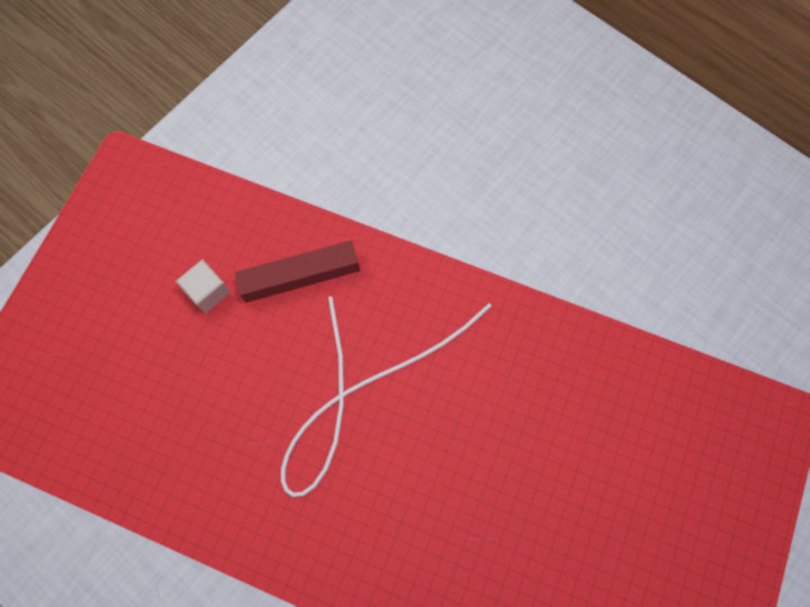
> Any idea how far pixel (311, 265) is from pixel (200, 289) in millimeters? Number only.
92
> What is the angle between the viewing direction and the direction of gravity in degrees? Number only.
17
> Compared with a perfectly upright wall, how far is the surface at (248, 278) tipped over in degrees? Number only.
90
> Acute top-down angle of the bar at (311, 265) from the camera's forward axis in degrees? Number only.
75
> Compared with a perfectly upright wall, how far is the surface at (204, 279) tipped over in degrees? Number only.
90
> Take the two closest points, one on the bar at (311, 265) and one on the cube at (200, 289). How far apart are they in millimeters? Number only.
10
